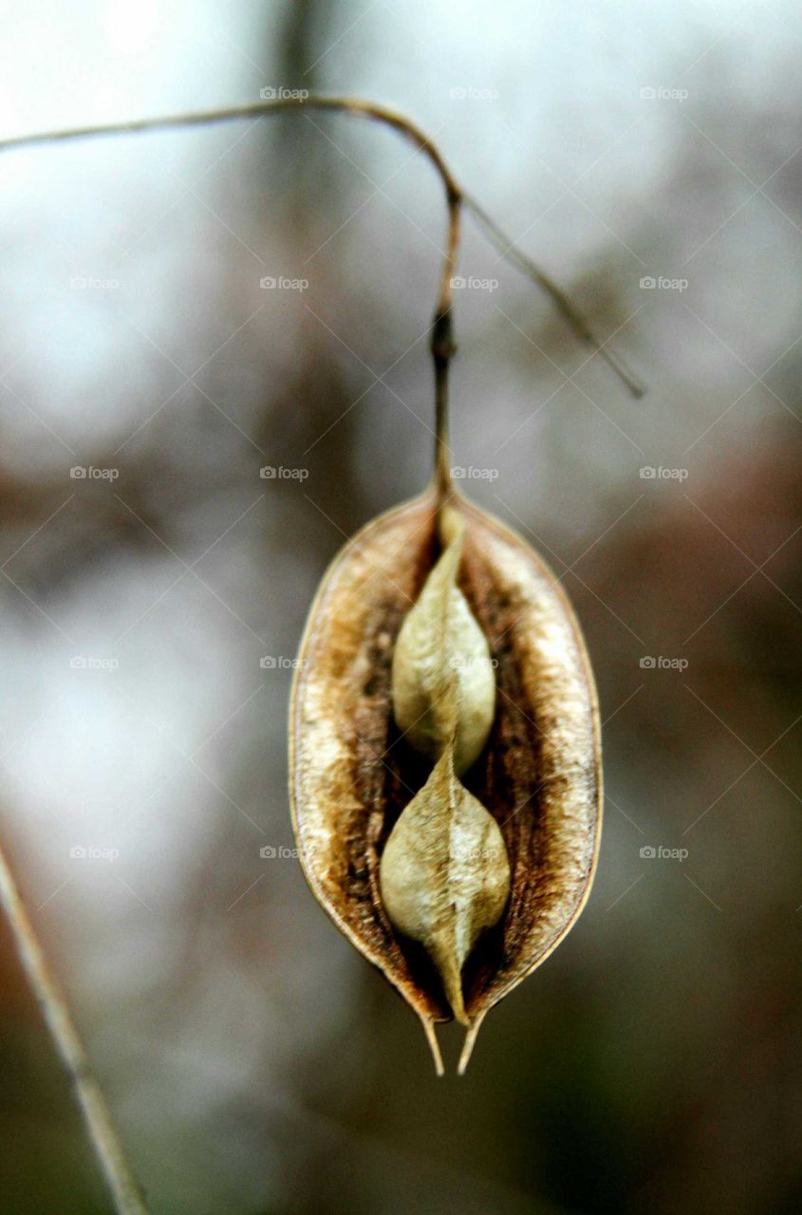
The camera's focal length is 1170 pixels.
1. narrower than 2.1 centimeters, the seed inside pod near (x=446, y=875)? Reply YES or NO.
YES
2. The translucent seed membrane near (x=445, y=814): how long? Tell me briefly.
3.9 centimeters.
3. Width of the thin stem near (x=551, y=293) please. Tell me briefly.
Just about 0.1 centimeters.
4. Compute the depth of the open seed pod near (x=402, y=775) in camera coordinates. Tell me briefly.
9.9 centimeters.
